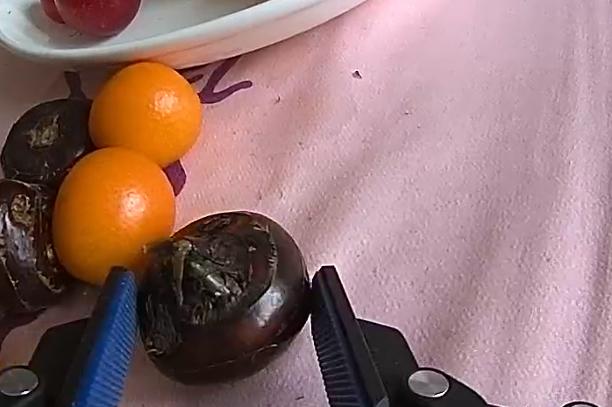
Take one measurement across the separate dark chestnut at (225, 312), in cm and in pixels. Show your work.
Actual size ≈ 4.0 cm
Endpoints: (215, 213), (232, 380)
Size in pixels = √((232 - 215)² + (380 - 213)²) = 168 px
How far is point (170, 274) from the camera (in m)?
0.12
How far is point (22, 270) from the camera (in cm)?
14.4
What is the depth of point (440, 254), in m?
0.13
